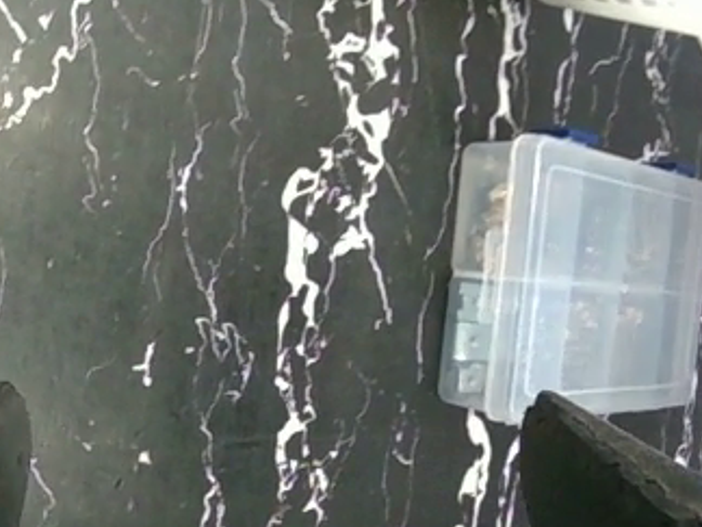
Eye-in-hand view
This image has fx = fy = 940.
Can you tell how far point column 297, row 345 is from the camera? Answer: Approx. 39.2 centimeters
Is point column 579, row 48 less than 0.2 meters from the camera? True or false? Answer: False
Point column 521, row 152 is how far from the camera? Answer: Approx. 43.7 centimeters
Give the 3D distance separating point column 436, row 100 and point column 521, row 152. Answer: Approx. 4.7 centimeters
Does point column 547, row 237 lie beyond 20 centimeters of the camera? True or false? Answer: True
